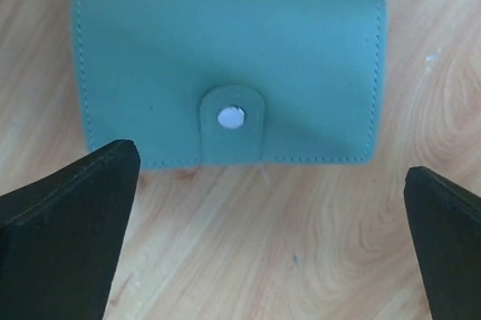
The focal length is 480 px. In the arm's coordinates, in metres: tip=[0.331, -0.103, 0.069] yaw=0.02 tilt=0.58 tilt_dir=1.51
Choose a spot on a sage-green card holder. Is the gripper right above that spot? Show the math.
Sage-green card holder: pixel (229, 56)
Where the gripper would land: (261, 145)
Offset right in the picture ≈ -0.010 m
Offset up in the picture ≈ 0.032 m
Picture right, in the arm's axes = (cos(yaw), sin(yaw)) = (cos(0.02), sin(0.02)) = (1.000, 0.020)
Picture up, in the arm's axes = (-sin(yaw), cos(yaw)) = (-0.020, 1.000)
Move = offset right * picture right + offset up * picture up = -0.010 * (1.000, 0.020) + 0.032 * (-0.020, 1.000) = (-0.011, 0.032) m
Target = tip + move = (0.331, -0.103) + (-0.011, 0.032) = (0.320, -0.071) m
Distance to move = sqrt((-0.011)^2 + 0.032^2) = 0.034 m
Lined up (within 0.02 m)? 0.034 >= 0.02, so no
